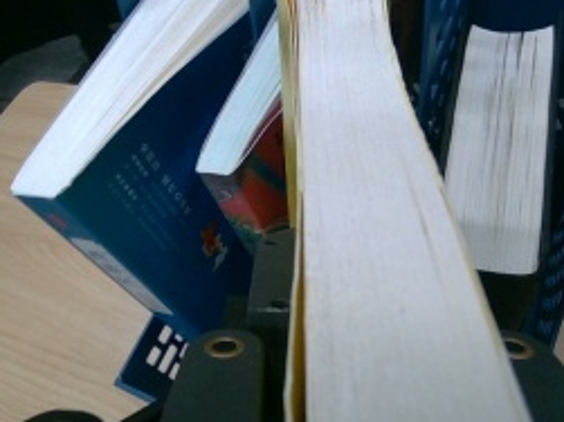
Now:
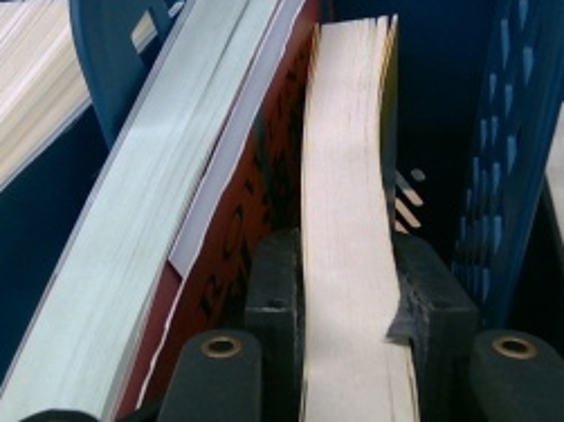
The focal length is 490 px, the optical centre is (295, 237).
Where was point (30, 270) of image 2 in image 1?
[210, 87]
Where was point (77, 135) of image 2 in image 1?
[239, 26]
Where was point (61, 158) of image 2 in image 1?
[231, 35]
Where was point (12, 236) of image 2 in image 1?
[208, 67]
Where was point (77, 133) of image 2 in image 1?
[239, 25]
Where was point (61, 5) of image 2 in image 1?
out of view
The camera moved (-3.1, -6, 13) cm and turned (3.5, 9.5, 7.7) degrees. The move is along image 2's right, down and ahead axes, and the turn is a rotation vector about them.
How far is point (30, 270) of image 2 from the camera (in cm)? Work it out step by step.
In image 1: (210, 87)
Lens distortion: small
Without the rotation = (210, 87) rotated by (-3.5, -9.5, -7.7) degrees = (107, 132)
Disparity in y = 132 − 270 = -138 px
Pixels from centre = 132 − 237 = -105 px
Depth = (focal length × move down − pixels from centre × move ahead) / disparity = (490 × (-6) − (-105) × 13) / (-138) = (-2940 − (-1365)) / (-138) = -1575 / (-138) = 11.4 cm
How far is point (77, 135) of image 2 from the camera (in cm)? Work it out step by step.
In image 1: (239, 26)
Lens distortion: small
Without the rotation = (239, 26) rotated by (-3.5, -9.5, -7.7) degrees = (130, 68)
Disparity in y = 68 − 135 = -67 px
Pixels from centre = 68 − 237 = -169 px
Depth = (focal length × move down − pixels from centre × move ahead) / disparity = (490 × (-6) − (-169) × 13) / (-67) = (-2940 − (-2197)) / (-67) = -743 / (-67) = 11.1 cm
